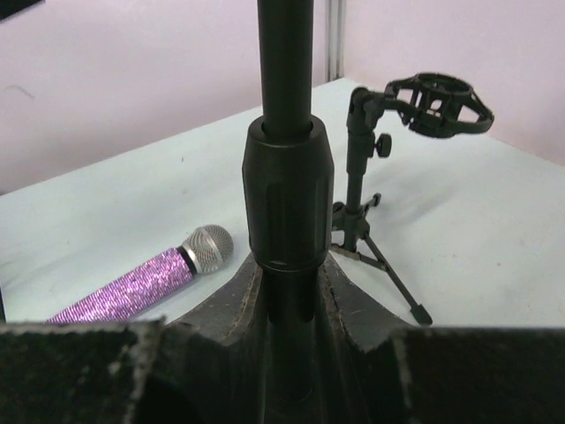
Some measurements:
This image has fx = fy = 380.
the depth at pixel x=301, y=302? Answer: approximately 11.7 centimeters
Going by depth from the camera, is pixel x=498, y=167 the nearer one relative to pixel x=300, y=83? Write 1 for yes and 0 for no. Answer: 0
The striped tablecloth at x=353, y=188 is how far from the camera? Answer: I can't tell, because I don't see any striped tablecloth.
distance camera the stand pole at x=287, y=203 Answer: approximately 9.6 centimeters
